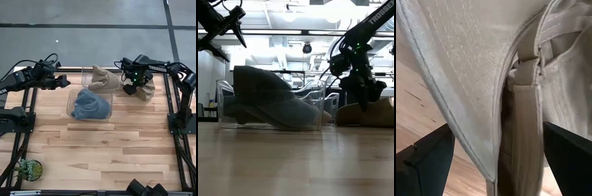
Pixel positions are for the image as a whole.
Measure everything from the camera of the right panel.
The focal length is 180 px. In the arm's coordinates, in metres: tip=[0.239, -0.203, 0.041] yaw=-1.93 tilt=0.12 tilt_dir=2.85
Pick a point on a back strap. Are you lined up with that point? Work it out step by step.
Back strap: at (528, 109)
Going straight down, the gripper lands at: (499, 128)
Offset right in the picture ≈ 0.015 m
Offset up in the picture ≈ 0.014 m
Picture right, in the arm's axes = (cos(yaw), sin(yaw)) = (cos(-1.93), sin(-1.93)) = (-0.352, -0.936)
Picture up, in the arm's axes = (-sin(yaw), cos(yaw)) = (0.936, -0.352)
Move = offset right · picture right + offset up · picture up = 0.015 · (-0.352, -0.936) + 0.014 · (0.936, -0.352) = (0.008, -0.019) m
Goal = tip + move = (0.239, -0.203) + (0.008, -0.019) = (0.247, -0.222) m
Length of the move = √(0.008² + (-0.019)²) = 0.021 m
Lined up (within 0.02 m)? 0.021 ≥ 0.02, so no
